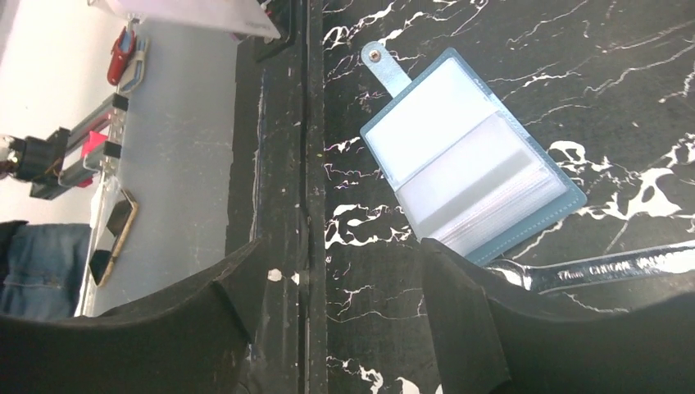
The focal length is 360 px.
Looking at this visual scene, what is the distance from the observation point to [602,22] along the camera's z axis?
23.2 cm

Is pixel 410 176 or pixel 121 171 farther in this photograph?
pixel 121 171

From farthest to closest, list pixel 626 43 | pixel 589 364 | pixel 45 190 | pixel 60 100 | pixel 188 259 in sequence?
pixel 60 100 > pixel 45 190 > pixel 188 259 > pixel 626 43 > pixel 589 364

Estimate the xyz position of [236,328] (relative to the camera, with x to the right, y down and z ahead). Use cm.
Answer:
(-3.4, 3.9, 10.7)

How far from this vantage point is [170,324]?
6.8 centimetres

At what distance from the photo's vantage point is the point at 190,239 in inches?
18.89

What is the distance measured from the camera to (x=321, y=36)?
0.406m

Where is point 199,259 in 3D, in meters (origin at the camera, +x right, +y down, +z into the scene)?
(-0.190, 0.076, 0.454)

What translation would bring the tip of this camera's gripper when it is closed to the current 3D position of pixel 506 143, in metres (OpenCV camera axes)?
(0.105, -0.056, 0.082)

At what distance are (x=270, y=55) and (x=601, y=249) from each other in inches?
16.35

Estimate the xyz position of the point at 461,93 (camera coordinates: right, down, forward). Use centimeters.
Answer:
(8.6, -8.0, 26.7)

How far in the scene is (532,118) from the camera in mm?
246

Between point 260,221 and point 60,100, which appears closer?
point 260,221

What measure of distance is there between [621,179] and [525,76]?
0.315 feet

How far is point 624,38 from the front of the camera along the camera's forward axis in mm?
222

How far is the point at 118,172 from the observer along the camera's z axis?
2.286 feet

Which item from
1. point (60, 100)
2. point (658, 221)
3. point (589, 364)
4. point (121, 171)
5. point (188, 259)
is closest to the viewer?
point (589, 364)

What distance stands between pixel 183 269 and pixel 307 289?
223 millimetres

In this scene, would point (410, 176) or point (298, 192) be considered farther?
point (298, 192)

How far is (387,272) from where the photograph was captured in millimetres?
289

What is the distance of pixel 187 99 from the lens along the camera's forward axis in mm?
577

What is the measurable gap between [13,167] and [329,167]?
0.913 m

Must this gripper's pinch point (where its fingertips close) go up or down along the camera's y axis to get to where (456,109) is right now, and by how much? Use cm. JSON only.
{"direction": "up", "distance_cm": 8.8}

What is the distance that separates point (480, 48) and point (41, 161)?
1.008 metres

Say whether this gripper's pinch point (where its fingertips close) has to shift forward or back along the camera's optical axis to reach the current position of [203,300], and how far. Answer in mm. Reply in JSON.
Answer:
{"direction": "back", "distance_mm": 65}

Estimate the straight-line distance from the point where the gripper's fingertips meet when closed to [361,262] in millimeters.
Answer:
162

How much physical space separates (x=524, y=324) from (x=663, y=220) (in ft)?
0.632
